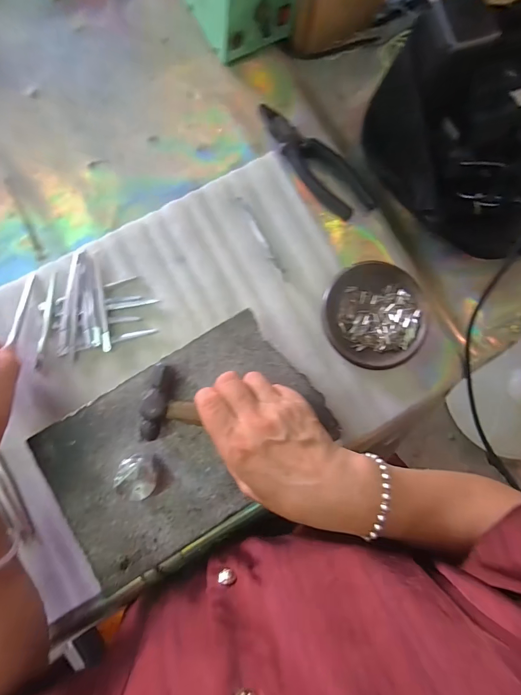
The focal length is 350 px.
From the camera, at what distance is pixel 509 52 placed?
14.58 inches

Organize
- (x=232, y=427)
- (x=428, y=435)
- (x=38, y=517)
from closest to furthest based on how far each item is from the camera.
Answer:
1. (x=232, y=427)
2. (x=38, y=517)
3. (x=428, y=435)

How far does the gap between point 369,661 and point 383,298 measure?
30.9 cm

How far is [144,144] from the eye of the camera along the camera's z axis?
39.9 centimetres

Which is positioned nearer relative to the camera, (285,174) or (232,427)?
(232,427)

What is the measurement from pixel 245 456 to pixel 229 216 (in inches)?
10.30

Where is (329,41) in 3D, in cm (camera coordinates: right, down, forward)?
(8.4, -37.0, 42.2)

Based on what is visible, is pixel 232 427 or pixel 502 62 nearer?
pixel 232 427

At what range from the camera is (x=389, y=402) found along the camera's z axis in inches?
14.91

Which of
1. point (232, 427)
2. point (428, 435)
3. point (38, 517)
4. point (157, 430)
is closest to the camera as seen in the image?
point (232, 427)

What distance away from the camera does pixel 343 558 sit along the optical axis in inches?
9.31

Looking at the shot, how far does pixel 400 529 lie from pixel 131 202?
1.315 feet

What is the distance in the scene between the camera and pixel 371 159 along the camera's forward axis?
0.418m

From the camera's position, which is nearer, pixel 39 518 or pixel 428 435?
pixel 39 518

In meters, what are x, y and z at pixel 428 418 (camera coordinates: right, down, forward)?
(0.460, 0.195, 0.955)

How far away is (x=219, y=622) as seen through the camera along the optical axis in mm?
231

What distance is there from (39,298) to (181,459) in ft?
0.747

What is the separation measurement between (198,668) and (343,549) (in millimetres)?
114

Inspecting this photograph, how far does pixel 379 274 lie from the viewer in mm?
383

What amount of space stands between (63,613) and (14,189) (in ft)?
1.449

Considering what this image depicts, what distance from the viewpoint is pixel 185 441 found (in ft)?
1.017

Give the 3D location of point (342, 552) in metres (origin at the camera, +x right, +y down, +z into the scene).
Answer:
(0.057, 0.142, 0.241)

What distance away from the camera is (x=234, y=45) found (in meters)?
0.383
